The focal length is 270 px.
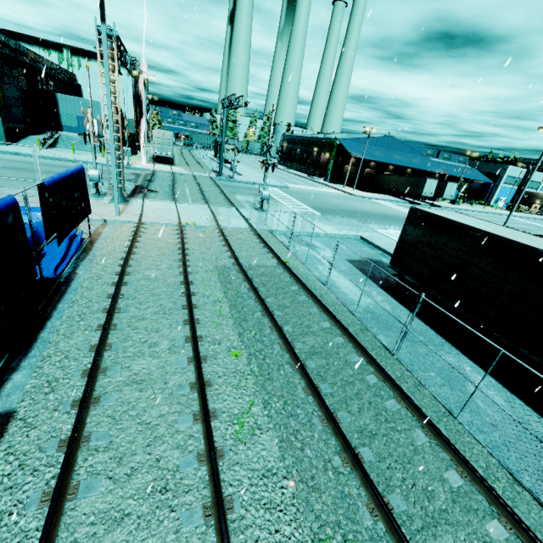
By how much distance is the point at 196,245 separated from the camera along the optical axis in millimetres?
13156

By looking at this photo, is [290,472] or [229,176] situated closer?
[290,472]

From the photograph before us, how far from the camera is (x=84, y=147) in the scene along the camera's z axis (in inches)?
1453

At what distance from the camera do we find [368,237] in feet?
65.5

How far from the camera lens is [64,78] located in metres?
44.0

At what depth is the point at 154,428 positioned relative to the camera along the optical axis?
16.0 feet

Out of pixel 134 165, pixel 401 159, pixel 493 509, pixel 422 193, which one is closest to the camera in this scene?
pixel 493 509

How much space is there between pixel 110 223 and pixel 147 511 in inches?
537

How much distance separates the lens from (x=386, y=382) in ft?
22.3

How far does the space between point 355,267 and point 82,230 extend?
1371cm

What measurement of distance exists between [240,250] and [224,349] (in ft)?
23.0

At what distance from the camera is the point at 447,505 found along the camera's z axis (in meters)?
4.55

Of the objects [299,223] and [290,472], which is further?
[299,223]

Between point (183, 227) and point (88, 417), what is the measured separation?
38.4ft

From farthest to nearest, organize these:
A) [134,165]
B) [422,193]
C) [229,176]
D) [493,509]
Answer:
1. [422,193]
2. [229,176]
3. [134,165]
4. [493,509]

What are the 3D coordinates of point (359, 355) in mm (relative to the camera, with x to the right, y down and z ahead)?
(2440, 2322, 7543)

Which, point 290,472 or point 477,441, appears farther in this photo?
point 477,441

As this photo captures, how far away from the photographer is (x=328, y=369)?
696 cm

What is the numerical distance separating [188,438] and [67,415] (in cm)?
219

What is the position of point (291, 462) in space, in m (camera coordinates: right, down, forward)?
(0.35, 3.40, 4.83)

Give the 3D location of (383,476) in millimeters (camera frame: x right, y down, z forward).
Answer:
(1988, 3623, 4801)

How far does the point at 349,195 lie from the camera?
140 ft

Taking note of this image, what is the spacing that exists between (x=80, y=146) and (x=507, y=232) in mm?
46635
